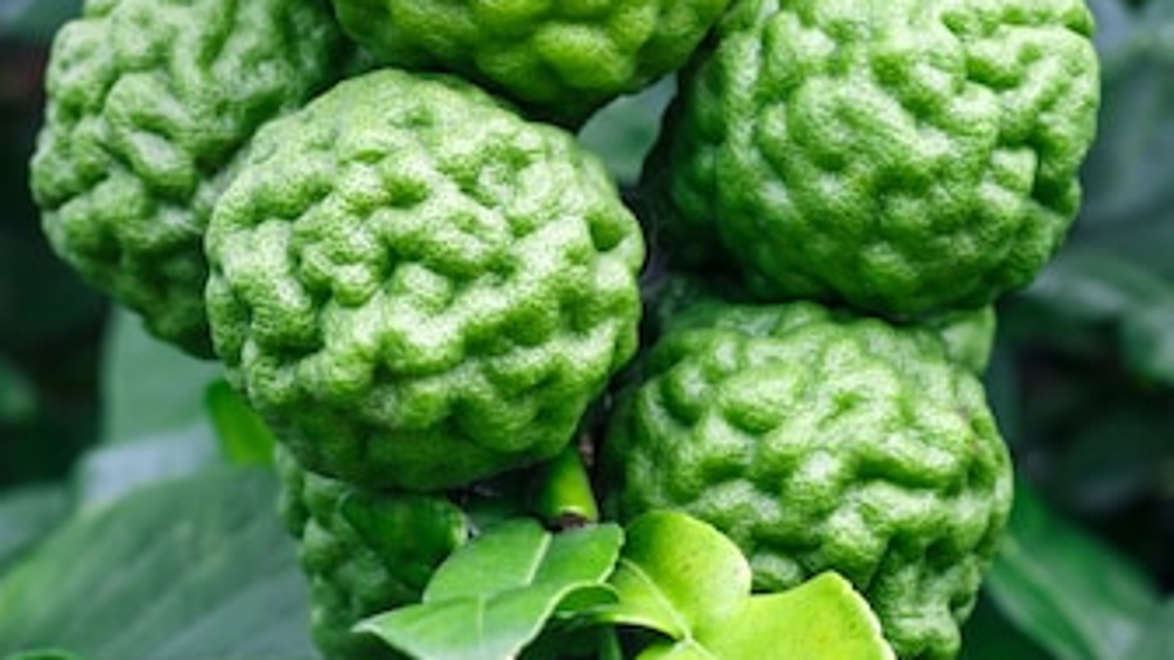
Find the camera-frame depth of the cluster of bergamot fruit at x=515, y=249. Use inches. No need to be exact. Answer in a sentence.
It's about 20 in away.
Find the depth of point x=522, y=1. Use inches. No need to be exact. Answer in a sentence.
It's about 20 in away.
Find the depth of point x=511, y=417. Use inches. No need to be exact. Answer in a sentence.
It's about 20 in away.
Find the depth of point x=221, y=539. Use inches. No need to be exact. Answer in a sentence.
It's about 24 in away.
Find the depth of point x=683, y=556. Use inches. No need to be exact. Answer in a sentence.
It's about 20 in away.
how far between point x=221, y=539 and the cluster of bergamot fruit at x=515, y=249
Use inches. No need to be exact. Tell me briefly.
Roughly 5 in in a straight line.
